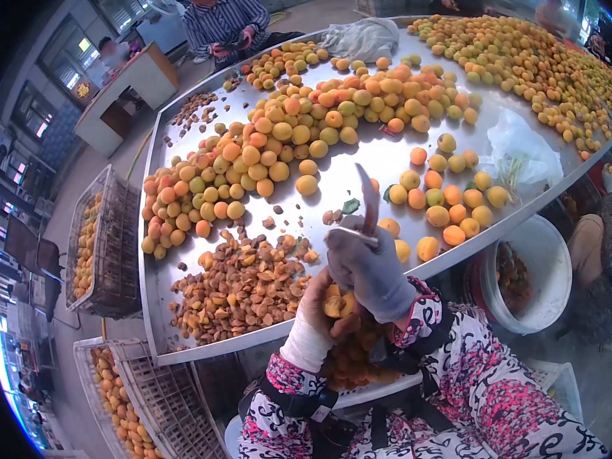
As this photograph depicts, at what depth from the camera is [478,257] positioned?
19.19 inches

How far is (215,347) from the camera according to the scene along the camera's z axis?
40.1 cm

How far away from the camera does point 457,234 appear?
0.37m

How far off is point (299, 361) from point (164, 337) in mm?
438

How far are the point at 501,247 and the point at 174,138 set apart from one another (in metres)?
1.27

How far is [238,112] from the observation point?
2.465 ft

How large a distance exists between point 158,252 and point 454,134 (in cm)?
88.6

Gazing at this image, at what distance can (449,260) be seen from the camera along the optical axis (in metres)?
0.34

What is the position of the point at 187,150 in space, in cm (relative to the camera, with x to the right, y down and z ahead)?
(-43.1, -28.3, 73.3)

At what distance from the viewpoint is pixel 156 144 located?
2.583 ft

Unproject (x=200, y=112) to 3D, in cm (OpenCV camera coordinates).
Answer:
(-43.4, -47.2, 79.8)

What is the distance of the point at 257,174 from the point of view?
0.52 m

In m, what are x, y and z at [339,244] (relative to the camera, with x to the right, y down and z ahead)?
(0.027, 0.012, 0.189)

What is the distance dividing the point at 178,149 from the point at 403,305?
2.868 ft

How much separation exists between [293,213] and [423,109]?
1.365ft

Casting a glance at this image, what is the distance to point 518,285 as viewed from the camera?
1.693 ft

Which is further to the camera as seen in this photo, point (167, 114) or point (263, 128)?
point (167, 114)

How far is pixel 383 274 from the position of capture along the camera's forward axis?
19.9 cm

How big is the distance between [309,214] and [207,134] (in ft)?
1.74
